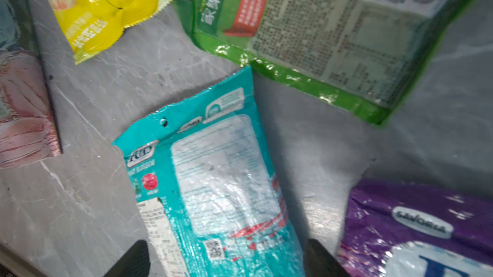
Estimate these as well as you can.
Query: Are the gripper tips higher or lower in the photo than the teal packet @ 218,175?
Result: Lower
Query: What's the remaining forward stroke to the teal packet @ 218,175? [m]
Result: Approx. 0.039 m
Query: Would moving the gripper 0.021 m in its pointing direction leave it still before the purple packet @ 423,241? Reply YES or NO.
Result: NO
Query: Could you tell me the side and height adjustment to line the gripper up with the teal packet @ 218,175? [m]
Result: Left by 0.005 m, then up by 0.010 m
